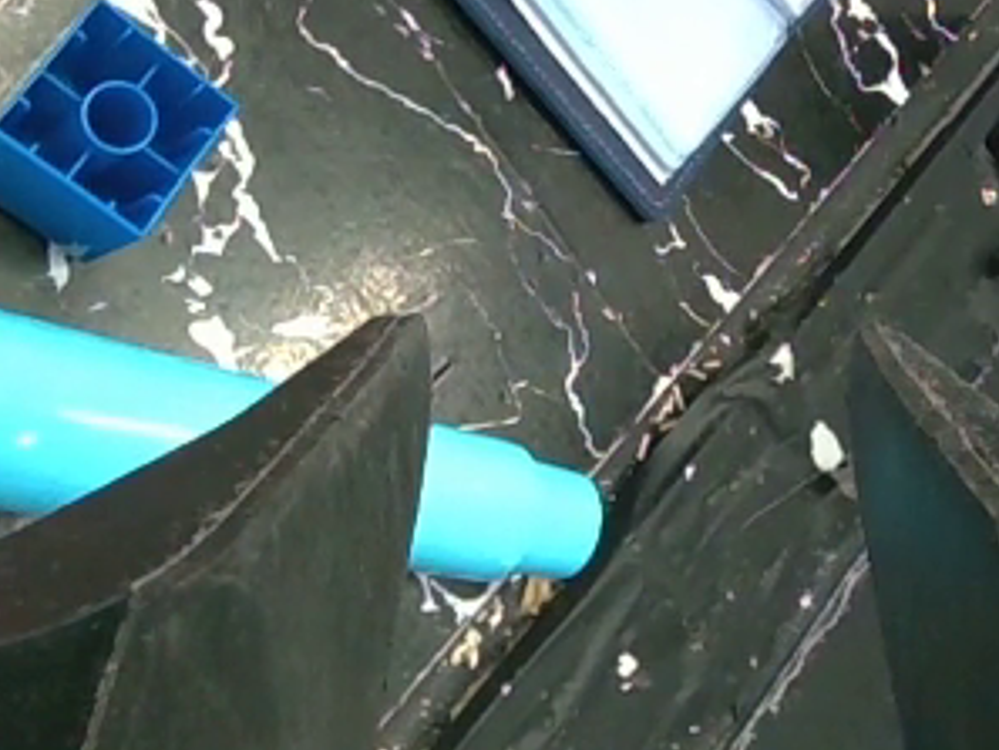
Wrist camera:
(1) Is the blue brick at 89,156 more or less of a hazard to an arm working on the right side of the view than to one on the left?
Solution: Less.
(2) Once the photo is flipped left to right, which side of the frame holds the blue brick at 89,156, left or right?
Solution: Right.
